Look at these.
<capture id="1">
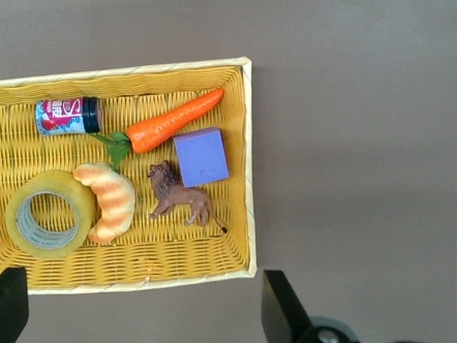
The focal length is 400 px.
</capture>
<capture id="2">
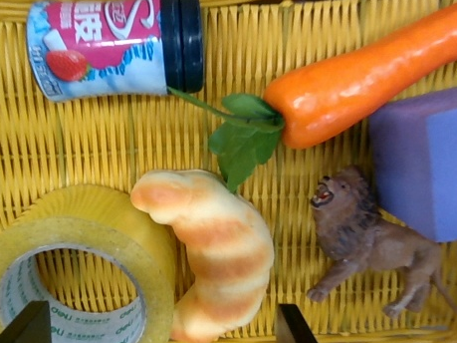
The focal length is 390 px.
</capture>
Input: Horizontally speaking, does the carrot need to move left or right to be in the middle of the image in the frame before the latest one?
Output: right
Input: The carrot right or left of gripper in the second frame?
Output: right
